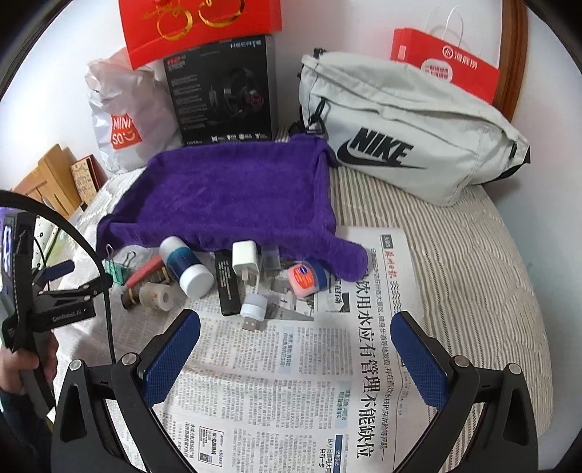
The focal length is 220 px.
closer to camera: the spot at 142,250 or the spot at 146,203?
The spot at 142,250.
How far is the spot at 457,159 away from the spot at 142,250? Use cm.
46.4 cm.
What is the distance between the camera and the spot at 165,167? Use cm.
36.8 cm.
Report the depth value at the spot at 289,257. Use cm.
25.1 cm.
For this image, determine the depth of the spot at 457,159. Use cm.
23.2 cm.
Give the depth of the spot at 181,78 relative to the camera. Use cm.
30.0 cm.
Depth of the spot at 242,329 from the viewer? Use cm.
20.5 cm.
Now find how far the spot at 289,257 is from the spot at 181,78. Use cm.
41.1 cm.
